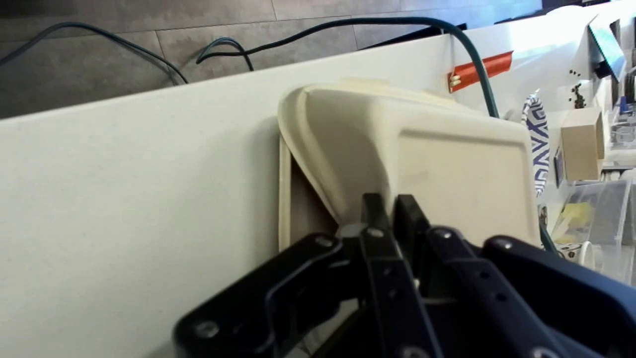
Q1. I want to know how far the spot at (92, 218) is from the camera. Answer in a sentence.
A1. Along the camera's viewing axis, the spot at (92, 218) is 14.9 cm out.

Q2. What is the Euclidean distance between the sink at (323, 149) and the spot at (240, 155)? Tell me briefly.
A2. I don't see a sink.

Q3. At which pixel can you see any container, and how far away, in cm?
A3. (461, 184), 20.4 cm

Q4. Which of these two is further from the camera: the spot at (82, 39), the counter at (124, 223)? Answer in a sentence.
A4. Depth comparison of the spot at (82, 39) and the counter at (124, 223): the farther is the spot at (82, 39).

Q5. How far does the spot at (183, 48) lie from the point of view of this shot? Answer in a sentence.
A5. The spot at (183, 48) has a depth from the camera of 101.5 cm.

